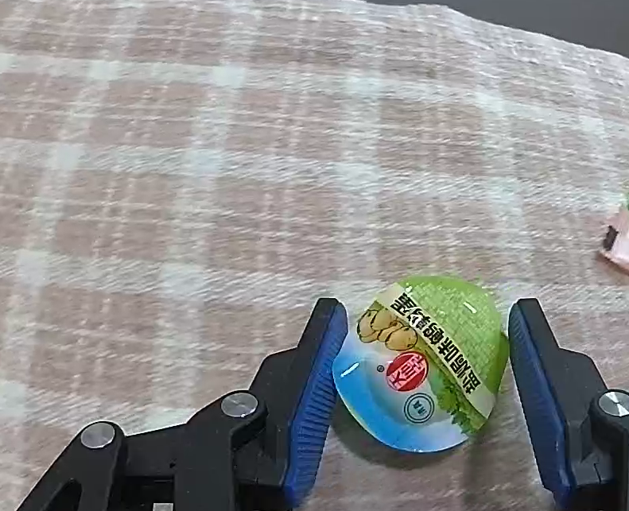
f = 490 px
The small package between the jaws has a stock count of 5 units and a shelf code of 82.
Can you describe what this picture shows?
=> A black gripper with blue pads on its jaws is positioned around a small, colorful packaged item on a plaid cloth.
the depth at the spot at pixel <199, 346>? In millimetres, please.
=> The spot at pixel <199, 346> sits about 121 mm away.
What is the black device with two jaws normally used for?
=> It is used for gripping and picking up objects.
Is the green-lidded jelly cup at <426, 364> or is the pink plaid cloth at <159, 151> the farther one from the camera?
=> The pink plaid cloth, I'd say.
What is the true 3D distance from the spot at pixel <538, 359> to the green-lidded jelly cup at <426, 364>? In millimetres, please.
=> Looks like 25 mm.
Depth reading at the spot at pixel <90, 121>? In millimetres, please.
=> Close to 144 mm.
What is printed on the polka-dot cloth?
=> The cloth is plaid, not polka-dot.
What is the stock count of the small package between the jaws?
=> Its stock count is 5 units.
